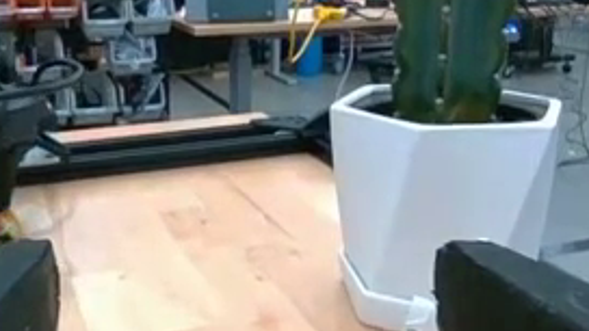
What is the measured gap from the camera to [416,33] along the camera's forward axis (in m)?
0.44

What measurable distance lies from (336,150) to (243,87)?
2.24 meters

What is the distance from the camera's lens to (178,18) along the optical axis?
2.30 m

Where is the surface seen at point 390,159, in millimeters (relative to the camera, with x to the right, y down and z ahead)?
(54, -4, 423)

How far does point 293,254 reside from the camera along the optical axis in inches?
22.42

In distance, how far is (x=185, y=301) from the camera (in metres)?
0.49

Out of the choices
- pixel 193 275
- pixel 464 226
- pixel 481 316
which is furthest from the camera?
pixel 193 275

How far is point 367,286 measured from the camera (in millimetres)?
471

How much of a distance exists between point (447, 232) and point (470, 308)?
1.112 feet

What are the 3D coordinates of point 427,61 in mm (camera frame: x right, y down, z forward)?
(78, -63, 439)

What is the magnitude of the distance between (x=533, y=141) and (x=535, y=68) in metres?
4.53

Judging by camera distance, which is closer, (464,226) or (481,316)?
(481,316)

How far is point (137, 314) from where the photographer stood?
467mm

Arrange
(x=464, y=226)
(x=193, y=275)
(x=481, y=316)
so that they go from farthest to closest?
(x=193, y=275)
(x=464, y=226)
(x=481, y=316)

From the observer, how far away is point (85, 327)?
1.470 feet

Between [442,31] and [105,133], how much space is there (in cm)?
49.7

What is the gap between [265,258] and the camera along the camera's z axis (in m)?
0.56

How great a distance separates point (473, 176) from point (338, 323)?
0.14 metres

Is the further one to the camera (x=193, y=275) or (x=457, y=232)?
(x=193, y=275)

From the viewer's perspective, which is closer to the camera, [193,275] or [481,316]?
[481,316]

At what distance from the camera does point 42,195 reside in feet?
2.14

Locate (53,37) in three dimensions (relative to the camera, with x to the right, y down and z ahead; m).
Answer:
(-0.797, -0.422, 2.198)

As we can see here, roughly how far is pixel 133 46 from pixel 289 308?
6.208 feet
